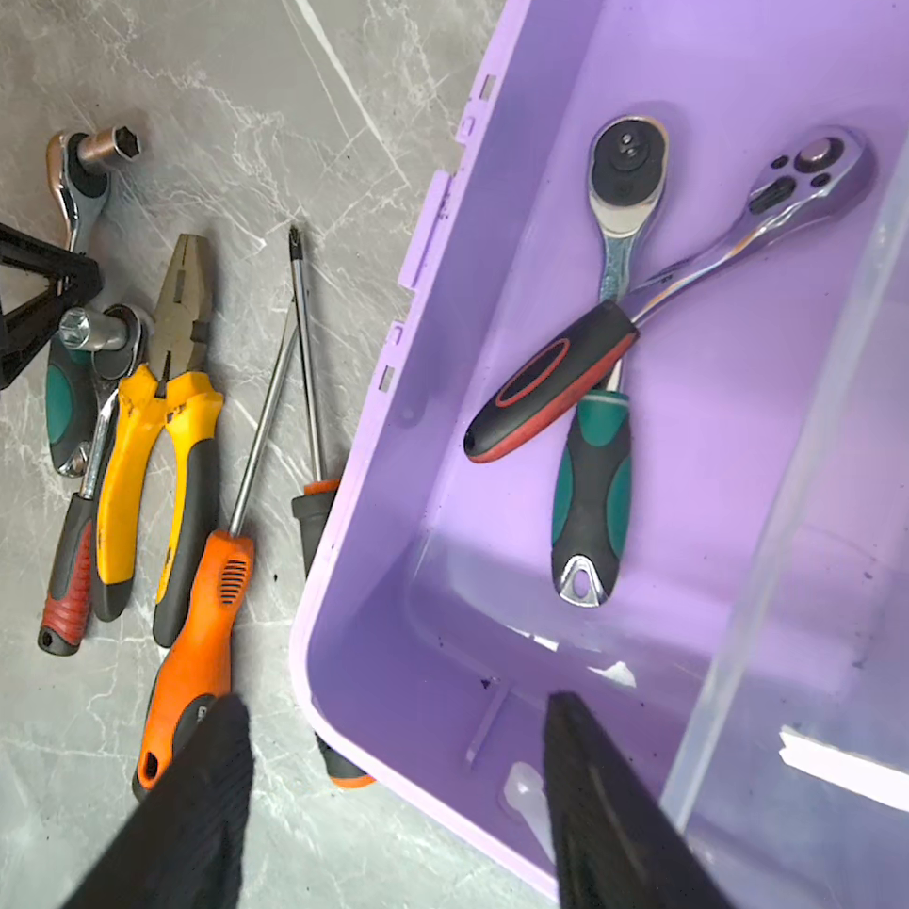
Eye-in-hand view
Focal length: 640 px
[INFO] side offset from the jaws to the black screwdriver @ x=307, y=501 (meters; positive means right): -0.031
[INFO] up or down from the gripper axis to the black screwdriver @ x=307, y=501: down
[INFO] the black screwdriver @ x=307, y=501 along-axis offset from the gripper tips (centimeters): 13.1
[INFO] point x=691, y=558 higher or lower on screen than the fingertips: higher
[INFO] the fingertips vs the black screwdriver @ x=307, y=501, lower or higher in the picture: lower
